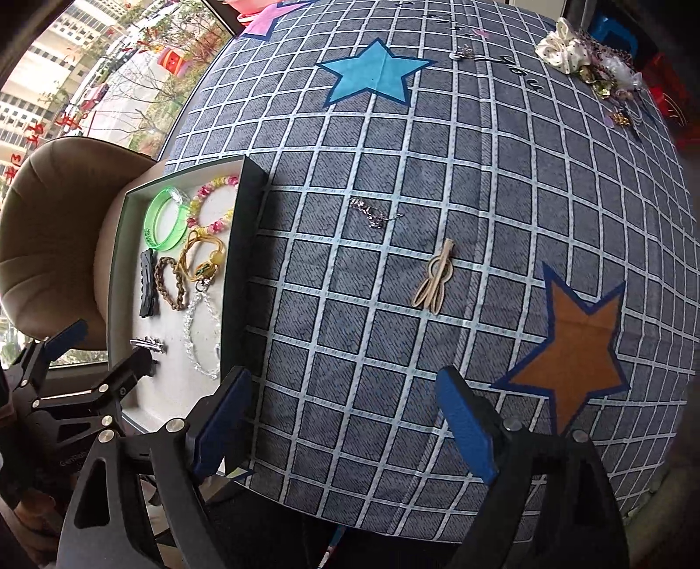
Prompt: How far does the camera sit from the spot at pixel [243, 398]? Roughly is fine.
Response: 4 in, roughly.

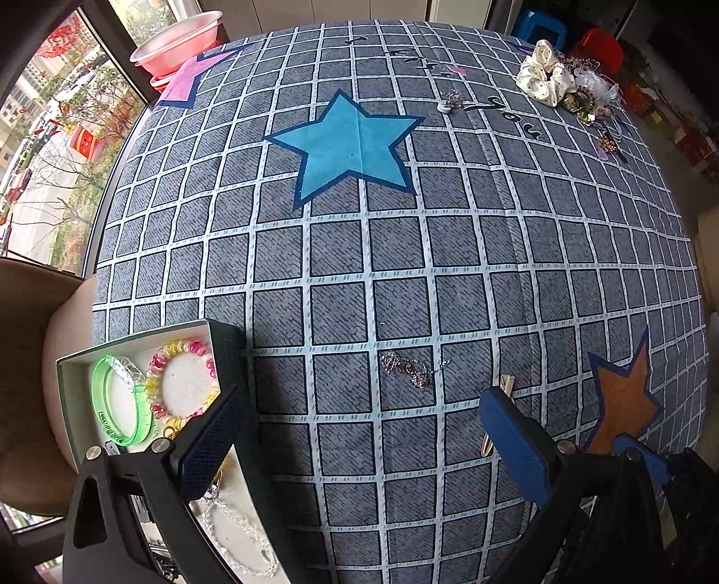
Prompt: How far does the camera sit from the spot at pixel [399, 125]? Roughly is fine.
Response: 8 in, roughly.

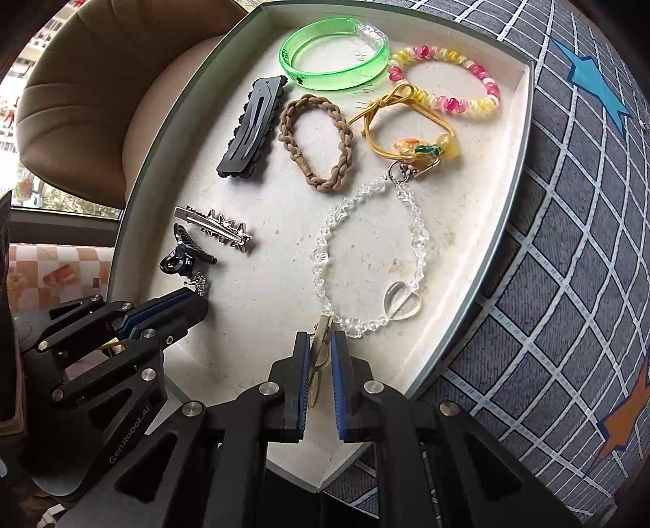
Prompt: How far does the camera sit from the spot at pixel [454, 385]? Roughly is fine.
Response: 5 in, roughly.

